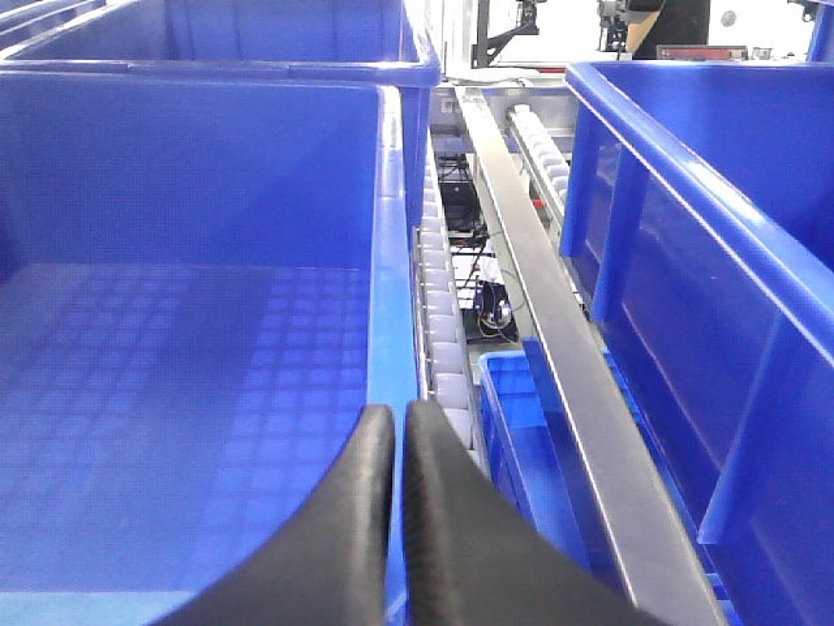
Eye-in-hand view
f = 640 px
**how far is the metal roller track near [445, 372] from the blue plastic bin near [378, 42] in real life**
Roughly 64.1 cm.

